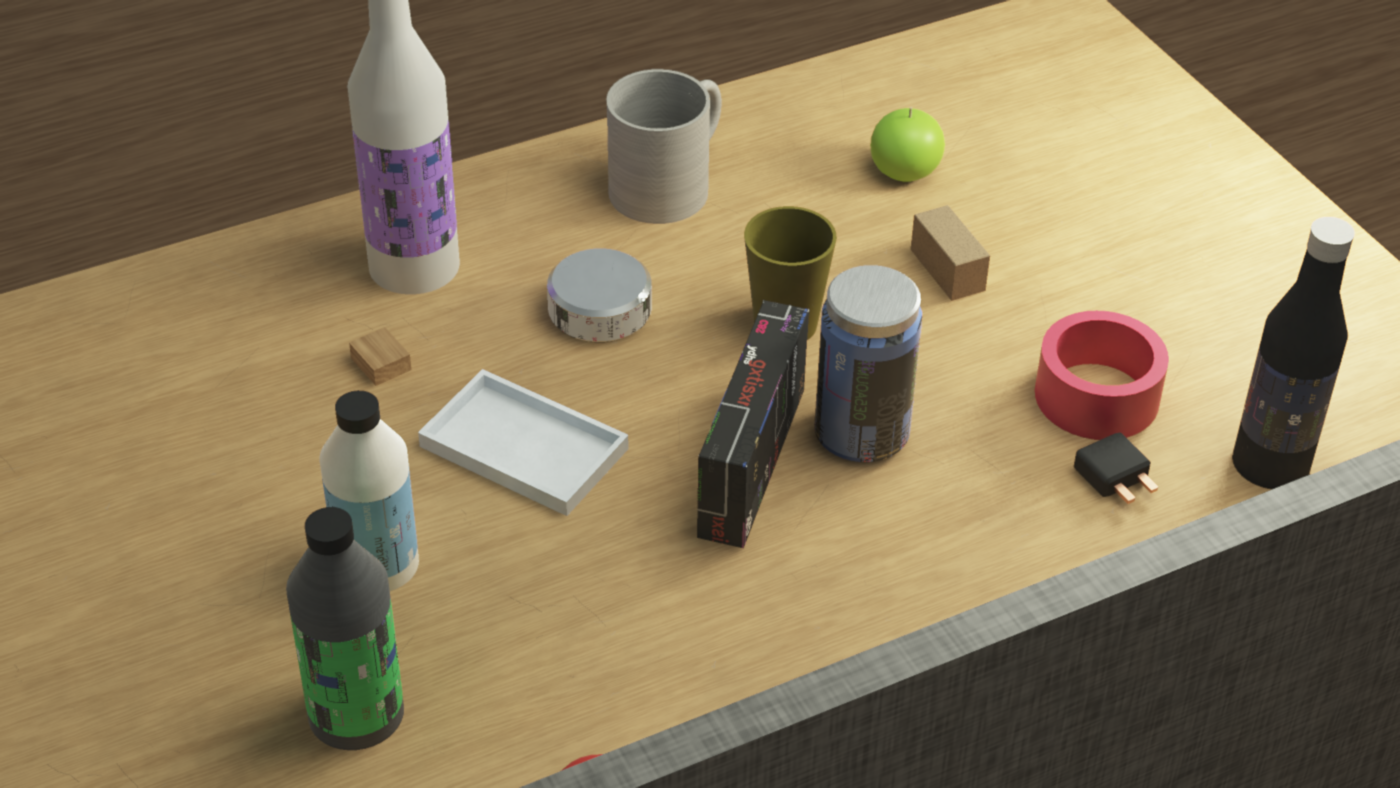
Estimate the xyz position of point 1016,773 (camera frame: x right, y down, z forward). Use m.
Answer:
(0.141, 0.169, 1.005)

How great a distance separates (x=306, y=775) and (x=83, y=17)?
2.387m

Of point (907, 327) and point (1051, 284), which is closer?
point (907, 327)

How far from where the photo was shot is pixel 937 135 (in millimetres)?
1954

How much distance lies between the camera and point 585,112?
3.450 m

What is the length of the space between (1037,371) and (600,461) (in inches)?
14.04

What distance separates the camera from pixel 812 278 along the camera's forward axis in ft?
5.821

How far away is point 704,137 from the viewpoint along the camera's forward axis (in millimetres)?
1907

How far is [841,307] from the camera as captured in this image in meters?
1.645

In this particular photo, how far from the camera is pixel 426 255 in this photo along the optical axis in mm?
1844

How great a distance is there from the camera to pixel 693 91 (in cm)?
193.0

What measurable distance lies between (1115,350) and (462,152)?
174.7cm

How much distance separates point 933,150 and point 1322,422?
0.441 metres

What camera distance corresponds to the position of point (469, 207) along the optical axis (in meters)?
1.953

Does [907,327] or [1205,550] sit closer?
[1205,550]

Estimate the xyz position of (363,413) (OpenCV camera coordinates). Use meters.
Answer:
(-0.229, 0.013, 1.536)

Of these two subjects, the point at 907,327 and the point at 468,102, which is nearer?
the point at 907,327
